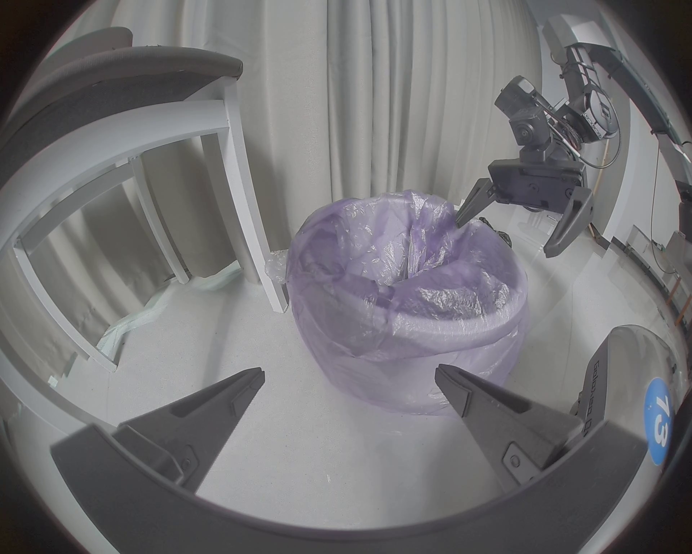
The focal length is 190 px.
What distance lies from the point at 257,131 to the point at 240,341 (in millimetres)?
444

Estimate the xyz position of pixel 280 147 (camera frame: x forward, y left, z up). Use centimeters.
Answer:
(36.4, 14.8, 29.9)

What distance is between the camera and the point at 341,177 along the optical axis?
0.50m

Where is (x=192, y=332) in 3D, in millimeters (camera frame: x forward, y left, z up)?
(353, 355, -127)

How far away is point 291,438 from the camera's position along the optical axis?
8.74 inches

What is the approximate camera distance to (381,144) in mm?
419

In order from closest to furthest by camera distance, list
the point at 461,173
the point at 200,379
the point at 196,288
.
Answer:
the point at 200,379, the point at 196,288, the point at 461,173

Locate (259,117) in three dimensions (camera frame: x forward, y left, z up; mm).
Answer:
(303, 182, 343)

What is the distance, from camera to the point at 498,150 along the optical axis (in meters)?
0.86

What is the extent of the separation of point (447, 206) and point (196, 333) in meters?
0.55

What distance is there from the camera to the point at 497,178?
5.92 inches

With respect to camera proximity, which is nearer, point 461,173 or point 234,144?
point 234,144

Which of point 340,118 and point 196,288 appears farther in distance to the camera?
point 196,288

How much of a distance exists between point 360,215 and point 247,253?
0.934ft

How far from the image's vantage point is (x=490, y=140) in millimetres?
767

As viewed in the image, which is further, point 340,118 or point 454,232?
point 340,118

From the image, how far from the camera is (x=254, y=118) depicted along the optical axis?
29.2cm

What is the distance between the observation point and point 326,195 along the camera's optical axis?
0.44m

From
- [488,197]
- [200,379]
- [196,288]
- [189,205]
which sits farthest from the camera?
[196,288]

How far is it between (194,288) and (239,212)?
1.246ft

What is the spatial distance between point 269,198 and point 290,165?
96mm

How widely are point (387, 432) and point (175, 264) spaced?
649 mm

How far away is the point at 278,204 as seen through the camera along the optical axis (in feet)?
1.49
